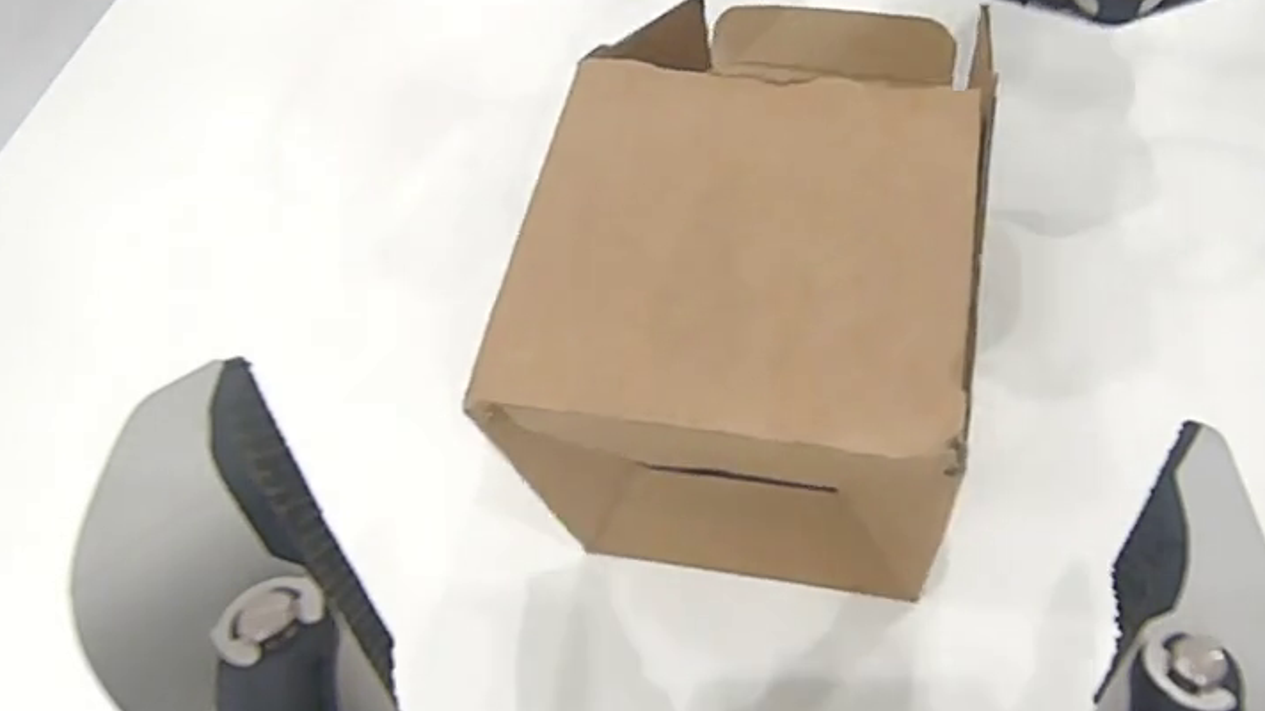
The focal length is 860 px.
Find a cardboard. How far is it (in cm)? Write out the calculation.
Location: (727, 358)
Edge pixels: (506, 274), (973, 310)
Apparent span = √((973 − 506)² + (310 − 274)²) = 468 px
Physical span ≈ 8.1 cm
Distance = focal length × physical span / apparent span = 860 × 8.1 / 468 = 14.9 cm
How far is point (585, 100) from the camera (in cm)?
16.6
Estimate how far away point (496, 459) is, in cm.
22.1
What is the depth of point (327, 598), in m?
0.088
